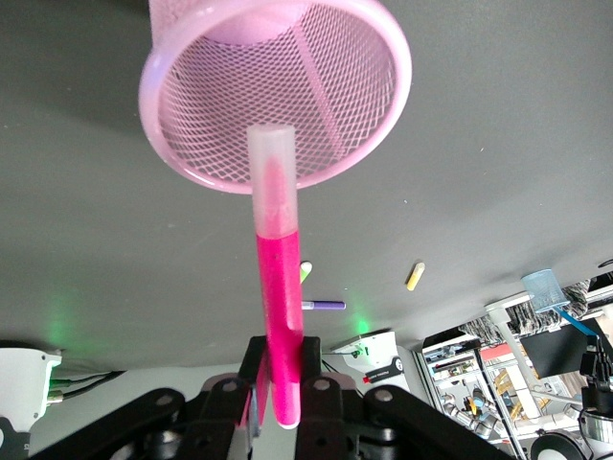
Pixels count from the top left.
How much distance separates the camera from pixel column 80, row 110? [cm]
About 21.4 centimeters
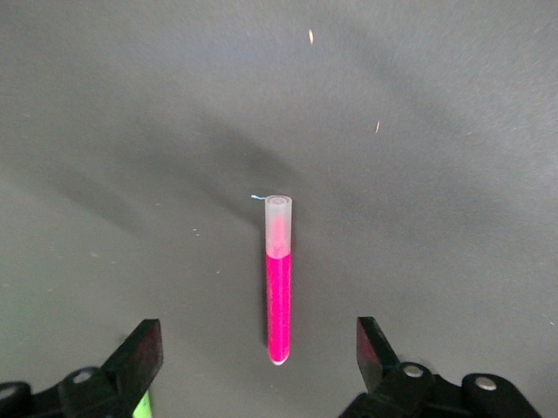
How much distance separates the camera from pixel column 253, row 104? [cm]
About 17.8 centimeters
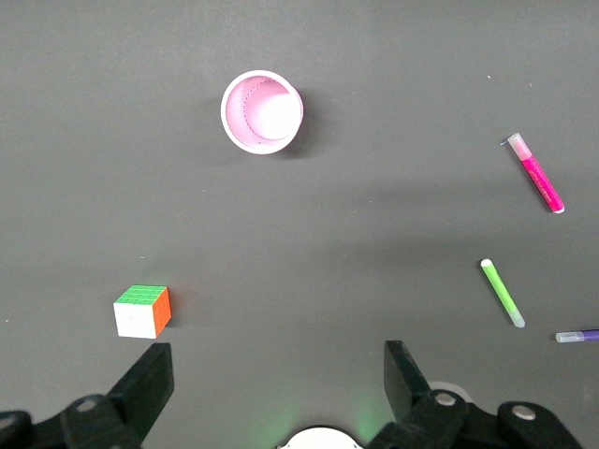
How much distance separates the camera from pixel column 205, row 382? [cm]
About 65.3 centimeters
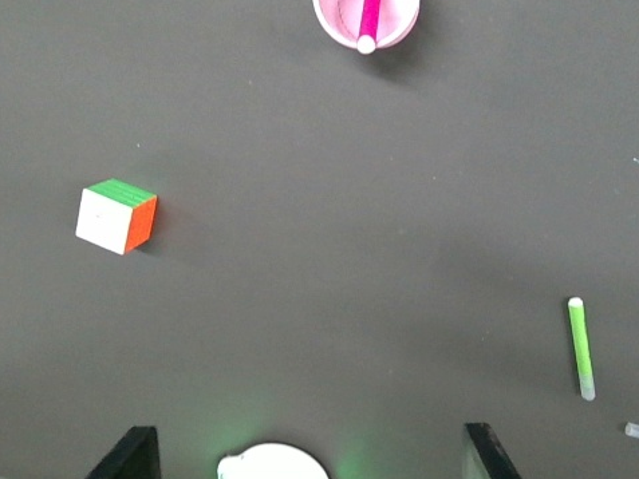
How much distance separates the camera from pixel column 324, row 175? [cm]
About 58.5 centimeters
